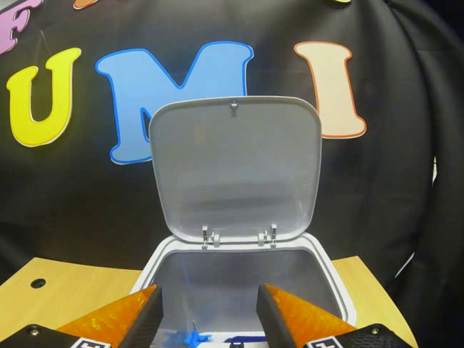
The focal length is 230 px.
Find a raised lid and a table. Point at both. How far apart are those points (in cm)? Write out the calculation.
Raised lid: at (234, 166), depth ≈ 25.7 cm
Table: at (74, 288), depth ≈ 50.0 cm
Gap in the image plane ≈ 53.2 cm
Depth gap = 50.0 - 25.7 = 24.3 cm
Distance = √(gap in the image plane² + depth gap²) = √(53.2² + 24.3²) = 58.5 cm
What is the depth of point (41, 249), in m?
0.553
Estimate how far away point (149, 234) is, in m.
0.570
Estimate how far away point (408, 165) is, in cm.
53.0
